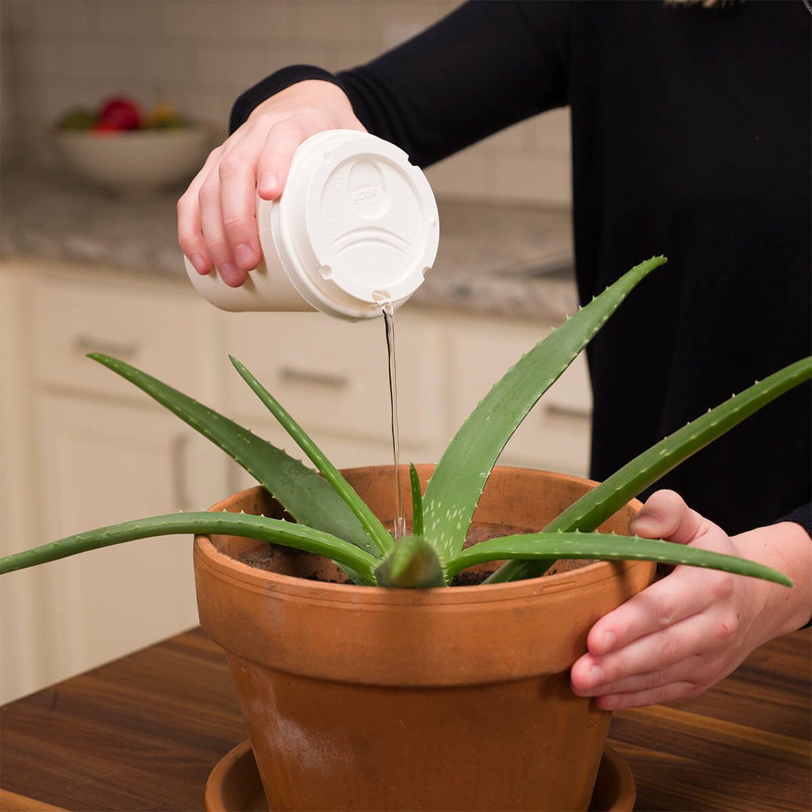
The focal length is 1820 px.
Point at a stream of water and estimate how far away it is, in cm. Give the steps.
Location: (394, 402)
Edge pixels: (389, 302), (398, 537)
Apparent span = √((398 - 389)² + (537 - 302)²) = 235 px
True span ≈ 14.2 cm
Depth = focal length · true span / apparent span = 1820 · 14.2 / 235 = 110.0 cm
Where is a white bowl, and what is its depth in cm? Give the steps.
Location: (135, 155)
Edge pixels: (62, 155), (206, 155)
Apparent span = 206 - 62 = 144 px
True span ≈ 22.5 cm
Depth = focal length · true span / apparent span = 1820 · 22.5 / 144 = 284.4 cm
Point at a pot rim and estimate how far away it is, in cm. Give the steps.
Location: (404, 595)
Edge pixels: (196, 563), (648, 563)
Apparent span = 648 - 196 = 452 px
True span ≈ 23.0 cm
Depth = focal length · true span / apparent span = 1820 · 23.0 / 452 = 92.6 cm
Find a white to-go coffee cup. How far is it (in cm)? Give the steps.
Location: (337, 232)
Edge pixels: (223, 308), (423, 176)
Apparent span = √((423 - 223)² + (308 - 176)²) = 240 px
True span ≈ 14.1 cm
Depth = focal length · true span / apparent span = 1820 · 14.1 / 240 = 106.9 cm
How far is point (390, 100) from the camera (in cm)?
152.7
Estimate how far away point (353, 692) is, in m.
0.937
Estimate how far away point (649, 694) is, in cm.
98.7
